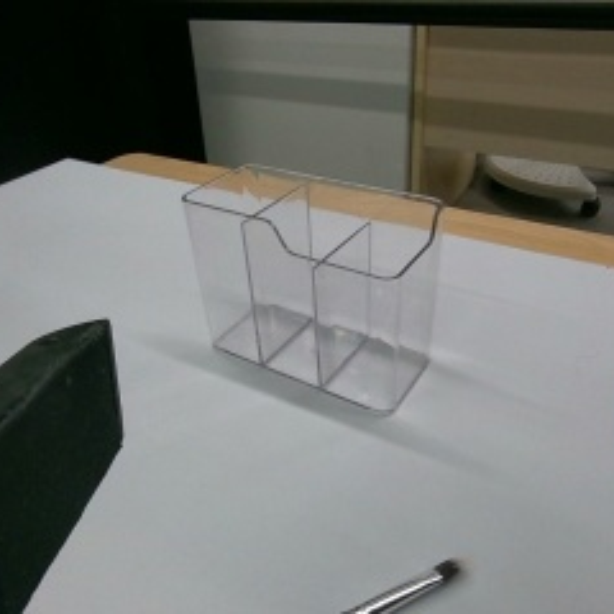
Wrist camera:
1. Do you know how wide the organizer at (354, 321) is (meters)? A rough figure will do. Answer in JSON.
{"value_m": 0.13}
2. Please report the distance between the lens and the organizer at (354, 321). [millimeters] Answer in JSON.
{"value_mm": 268}
